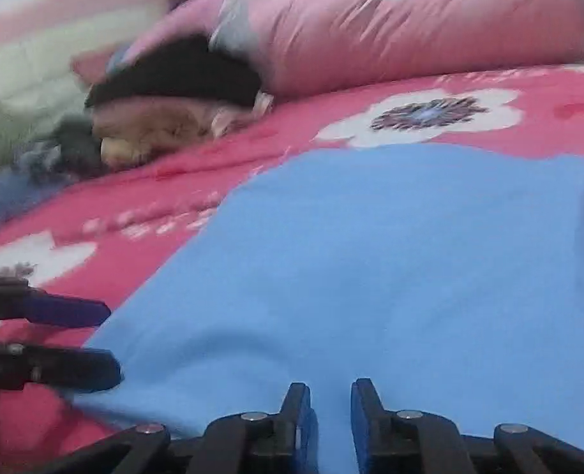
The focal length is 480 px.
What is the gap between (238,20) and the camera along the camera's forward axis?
79.4 centimetres

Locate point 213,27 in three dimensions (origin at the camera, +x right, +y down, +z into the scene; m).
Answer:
(-0.148, -0.389, 0.819)

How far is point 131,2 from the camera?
5.831ft

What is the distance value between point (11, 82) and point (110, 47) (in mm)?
413

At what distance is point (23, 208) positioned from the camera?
2.327 ft

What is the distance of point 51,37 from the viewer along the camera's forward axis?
4.946 feet

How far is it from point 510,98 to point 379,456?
1.739 ft

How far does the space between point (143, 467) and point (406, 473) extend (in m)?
0.050

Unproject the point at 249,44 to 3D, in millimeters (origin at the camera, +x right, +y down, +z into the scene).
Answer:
(-75, -329, 770)

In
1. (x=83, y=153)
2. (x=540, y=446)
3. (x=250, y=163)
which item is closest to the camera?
(x=540, y=446)

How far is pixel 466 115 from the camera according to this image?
492 millimetres

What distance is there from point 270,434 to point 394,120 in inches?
19.50

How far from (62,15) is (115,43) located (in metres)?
0.253

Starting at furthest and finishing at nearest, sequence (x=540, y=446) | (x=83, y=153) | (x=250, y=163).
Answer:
1. (x=83, y=153)
2. (x=250, y=163)
3. (x=540, y=446)

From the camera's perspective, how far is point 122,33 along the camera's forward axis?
172.9 centimetres

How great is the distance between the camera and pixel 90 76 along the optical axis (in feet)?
5.022

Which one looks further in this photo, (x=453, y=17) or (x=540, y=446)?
(x=453, y=17)

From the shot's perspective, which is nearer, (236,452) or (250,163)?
(236,452)

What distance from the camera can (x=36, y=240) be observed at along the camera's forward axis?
520mm

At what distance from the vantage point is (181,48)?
0.794m

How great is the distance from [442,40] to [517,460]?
70.0cm

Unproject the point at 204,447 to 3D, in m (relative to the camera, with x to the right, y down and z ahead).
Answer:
(-0.017, 0.039, 0.082)

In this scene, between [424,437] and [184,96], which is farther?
[184,96]
